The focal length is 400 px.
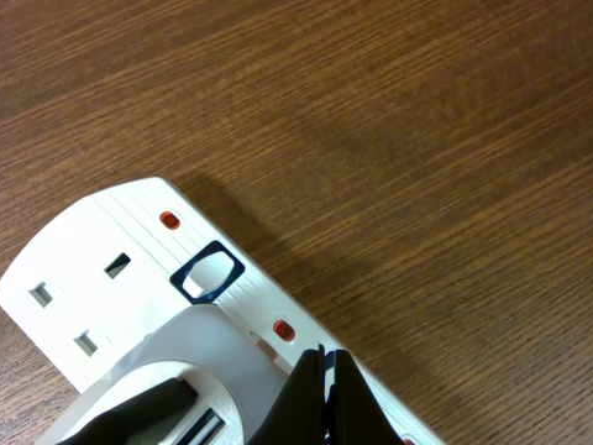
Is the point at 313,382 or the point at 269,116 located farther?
the point at 269,116

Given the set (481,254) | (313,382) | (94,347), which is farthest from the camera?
(481,254)

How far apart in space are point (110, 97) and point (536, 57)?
18.7cm

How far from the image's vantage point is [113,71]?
180 mm

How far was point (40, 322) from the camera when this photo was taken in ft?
0.438

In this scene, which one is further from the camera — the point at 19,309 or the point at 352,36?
the point at 352,36

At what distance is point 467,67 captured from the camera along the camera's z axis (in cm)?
16.9

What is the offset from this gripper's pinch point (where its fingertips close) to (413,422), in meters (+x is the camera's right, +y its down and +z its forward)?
(0.030, 0.030, 0.031)

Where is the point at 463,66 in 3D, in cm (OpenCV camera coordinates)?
(7.3, -6.9, 16.9)

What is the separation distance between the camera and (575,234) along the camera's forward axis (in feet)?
0.497

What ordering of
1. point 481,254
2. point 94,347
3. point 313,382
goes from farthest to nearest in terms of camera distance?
point 481,254, point 94,347, point 313,382

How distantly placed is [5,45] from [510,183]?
0.228 m

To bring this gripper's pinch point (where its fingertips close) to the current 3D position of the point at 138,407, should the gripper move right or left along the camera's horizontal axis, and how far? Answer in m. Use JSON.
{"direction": "left", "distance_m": 0.040}

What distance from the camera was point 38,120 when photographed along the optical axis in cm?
17.8

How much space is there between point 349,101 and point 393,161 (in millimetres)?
32

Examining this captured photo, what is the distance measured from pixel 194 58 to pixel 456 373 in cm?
16.9

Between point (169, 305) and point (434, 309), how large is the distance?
0.312 ft

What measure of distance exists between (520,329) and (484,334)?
1.4 cm

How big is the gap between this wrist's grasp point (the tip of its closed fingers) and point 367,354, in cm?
6.0

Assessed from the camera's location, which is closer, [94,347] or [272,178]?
[94,347]

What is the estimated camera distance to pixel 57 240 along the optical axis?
13.8 cm

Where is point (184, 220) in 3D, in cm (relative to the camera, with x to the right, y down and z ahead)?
(-3.8, -0.1, 14.2)

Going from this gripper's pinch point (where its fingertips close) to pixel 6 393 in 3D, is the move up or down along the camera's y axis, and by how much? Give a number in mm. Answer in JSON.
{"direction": "down", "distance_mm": 29}

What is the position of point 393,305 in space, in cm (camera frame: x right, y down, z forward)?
(3.8, 3.2, 15.2)

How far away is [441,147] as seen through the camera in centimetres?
16.3

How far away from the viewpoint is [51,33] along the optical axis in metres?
0.186

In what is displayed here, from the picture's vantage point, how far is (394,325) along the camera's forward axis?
15.0 centimetres
